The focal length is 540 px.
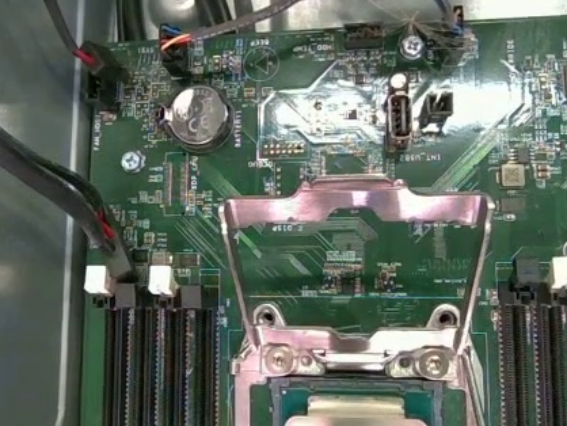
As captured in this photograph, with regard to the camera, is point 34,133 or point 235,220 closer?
point 235,220

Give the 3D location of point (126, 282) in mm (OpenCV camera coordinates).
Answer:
(-47, 21, 162)

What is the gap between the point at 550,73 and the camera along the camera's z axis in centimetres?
17.0

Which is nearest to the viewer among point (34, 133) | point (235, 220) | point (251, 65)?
point (235, 220)

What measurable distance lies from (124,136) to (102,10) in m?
0.053

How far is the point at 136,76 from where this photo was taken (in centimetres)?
18.8

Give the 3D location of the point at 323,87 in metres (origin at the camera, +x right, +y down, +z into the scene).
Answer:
(0.013, -0.042, 0.179)

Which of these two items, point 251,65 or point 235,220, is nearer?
point 235,220

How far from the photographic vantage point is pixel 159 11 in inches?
8.16

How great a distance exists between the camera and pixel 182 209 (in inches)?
7.08

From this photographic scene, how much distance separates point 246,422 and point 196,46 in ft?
0.415

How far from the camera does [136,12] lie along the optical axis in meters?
0.208

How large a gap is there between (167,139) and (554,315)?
13.4 cm

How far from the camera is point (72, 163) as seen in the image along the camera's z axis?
0.589 feet

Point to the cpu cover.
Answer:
[353, 210]

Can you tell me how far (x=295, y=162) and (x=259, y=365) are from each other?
0.066 m

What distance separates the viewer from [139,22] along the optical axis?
0.681 feet

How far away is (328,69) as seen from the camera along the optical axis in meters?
0.179
